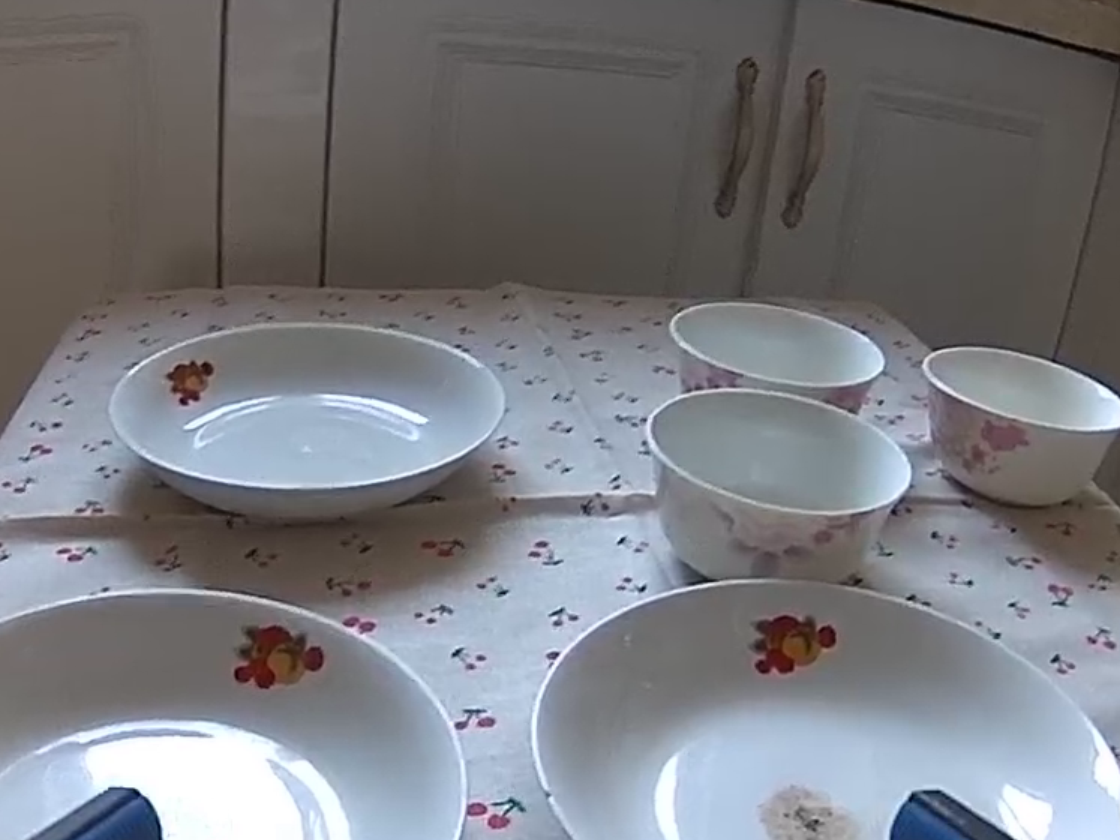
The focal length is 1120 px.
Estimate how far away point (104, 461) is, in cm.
50.5
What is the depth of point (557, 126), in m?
0.901
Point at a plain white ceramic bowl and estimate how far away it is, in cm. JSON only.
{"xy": [768, 452], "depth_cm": 49.3}
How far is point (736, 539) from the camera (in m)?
0.418
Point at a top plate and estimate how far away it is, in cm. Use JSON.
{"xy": [311, 417], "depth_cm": 56.1}
